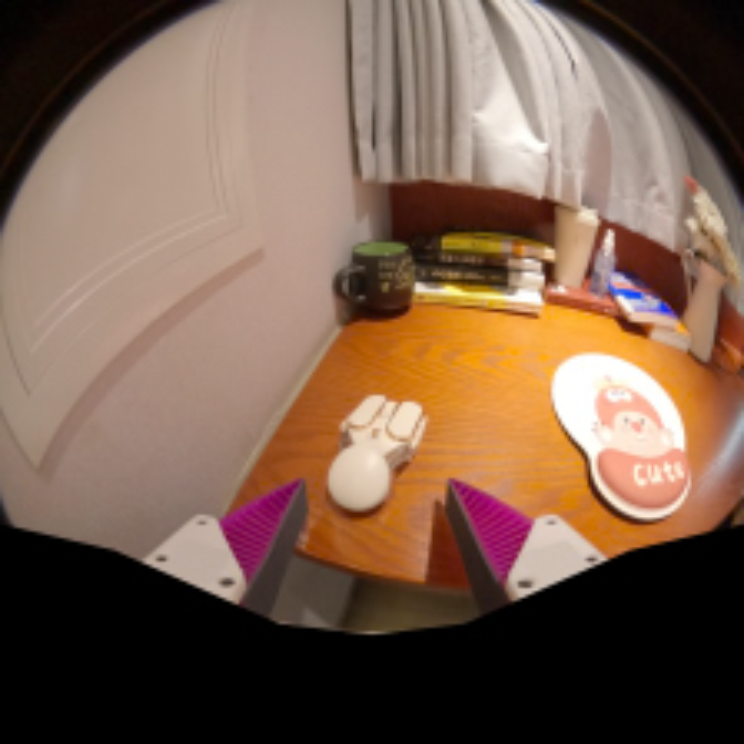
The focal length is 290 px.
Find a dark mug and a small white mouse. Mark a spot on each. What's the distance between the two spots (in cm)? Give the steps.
Dark mug: pixel (380, 274), depth: about 36.6 cm
Small white mouse: pixel (360, 476), depth: about 19.4 cm
Difference across the image: about 20.1 cm
Depth difference = 36.6 - 19.4 = 17.2 cm
Total distance = sqrt(difference across the image^2 + depth difference^2) = sqrt(20.1^2 + 17.2^2) = 26.5 cm
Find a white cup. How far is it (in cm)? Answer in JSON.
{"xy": [576, 227], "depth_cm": 35.7}
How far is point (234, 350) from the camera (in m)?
0.209
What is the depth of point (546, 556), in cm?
6.9
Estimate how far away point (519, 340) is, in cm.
35.7
